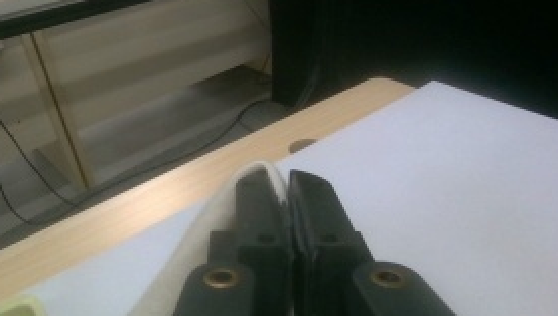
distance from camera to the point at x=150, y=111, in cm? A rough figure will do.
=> It's roughly 206 centimetres from the lens.
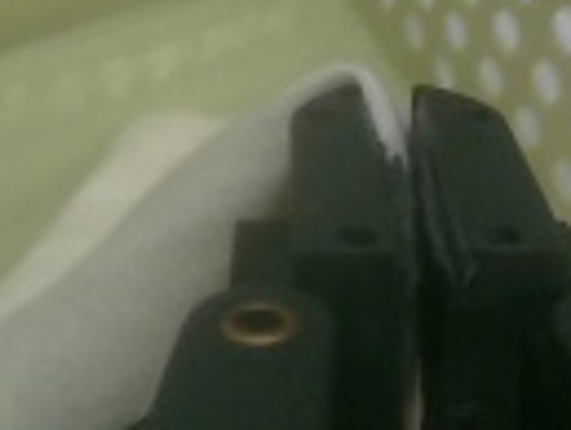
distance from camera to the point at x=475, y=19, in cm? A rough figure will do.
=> It's roughly 21 centimetres from the lens.
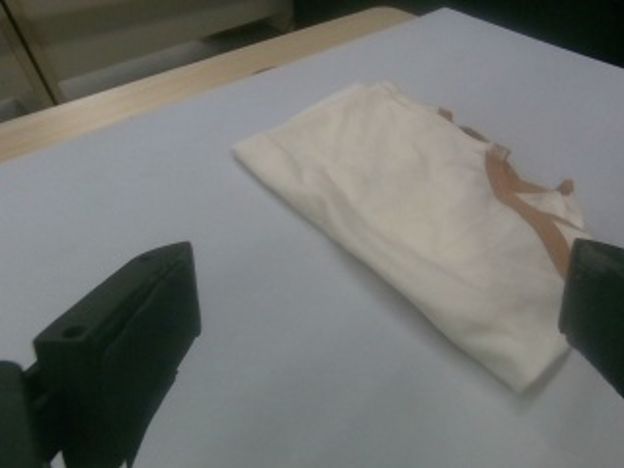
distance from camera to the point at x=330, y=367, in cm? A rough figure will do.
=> It's roughly 19 centimetres from the lens.
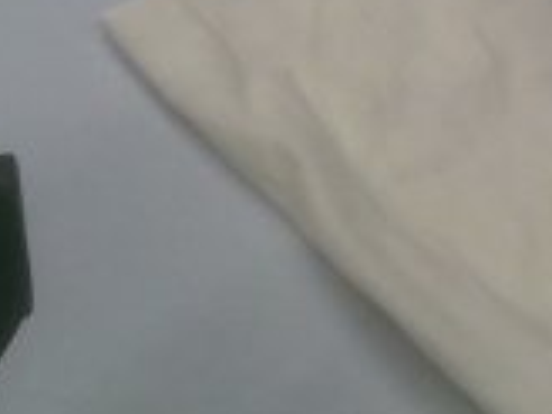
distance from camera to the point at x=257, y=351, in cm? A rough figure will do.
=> It's roughly 18 centimetres from the lens.
